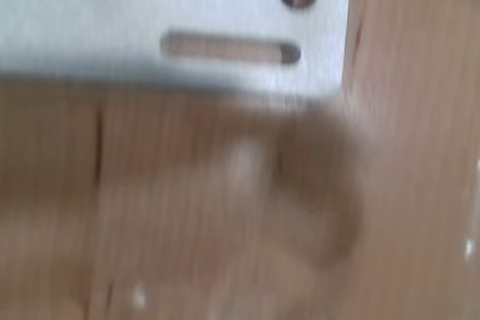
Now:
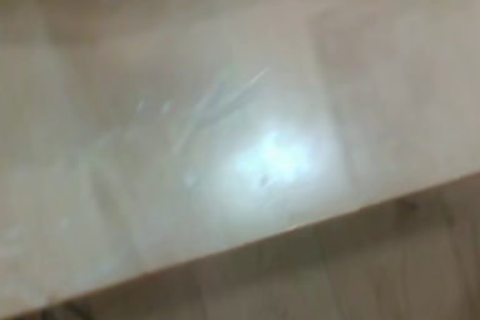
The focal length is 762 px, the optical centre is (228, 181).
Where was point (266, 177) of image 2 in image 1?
out of view
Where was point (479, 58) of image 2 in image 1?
out of view
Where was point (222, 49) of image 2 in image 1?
out of view
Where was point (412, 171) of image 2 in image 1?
out of view
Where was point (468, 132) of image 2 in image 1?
out of view
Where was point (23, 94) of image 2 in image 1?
out of view
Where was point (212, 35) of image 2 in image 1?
out of view
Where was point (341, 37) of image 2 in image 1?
out of view
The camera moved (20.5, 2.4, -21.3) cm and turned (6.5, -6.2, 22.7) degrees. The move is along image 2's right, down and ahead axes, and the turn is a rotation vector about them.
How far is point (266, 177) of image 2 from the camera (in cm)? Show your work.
Same point in image 1: out of view, so can't triangulate
Depth by eye ~ 40.6 cm
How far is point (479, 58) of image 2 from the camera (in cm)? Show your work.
Same point in image 1: out of view, so can't triangulate
Depth by eye ~ 41.7 cm
